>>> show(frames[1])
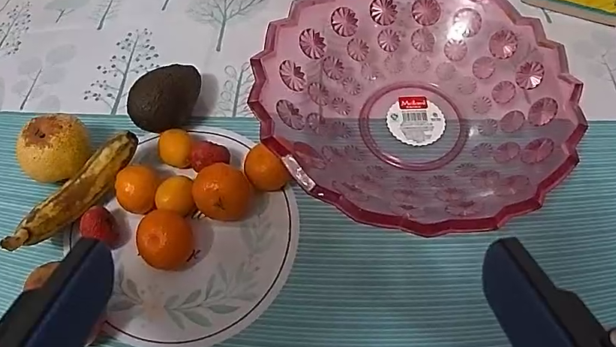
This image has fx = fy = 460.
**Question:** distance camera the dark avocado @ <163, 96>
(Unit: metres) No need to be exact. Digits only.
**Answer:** 0.39

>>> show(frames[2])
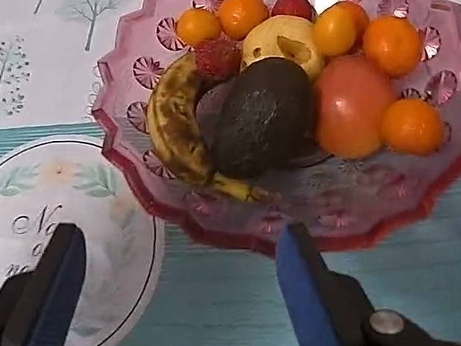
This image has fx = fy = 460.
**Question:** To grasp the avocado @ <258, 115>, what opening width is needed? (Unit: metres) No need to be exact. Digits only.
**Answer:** 0.06

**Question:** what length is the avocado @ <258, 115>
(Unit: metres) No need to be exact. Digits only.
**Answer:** 0.08

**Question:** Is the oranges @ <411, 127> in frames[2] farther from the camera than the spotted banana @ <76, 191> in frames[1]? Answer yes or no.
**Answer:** no

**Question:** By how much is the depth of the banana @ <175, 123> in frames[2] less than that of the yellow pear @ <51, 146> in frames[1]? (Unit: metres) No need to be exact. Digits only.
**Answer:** 0.05

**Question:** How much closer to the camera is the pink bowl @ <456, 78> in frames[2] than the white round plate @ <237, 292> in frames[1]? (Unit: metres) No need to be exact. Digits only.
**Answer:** 0.05

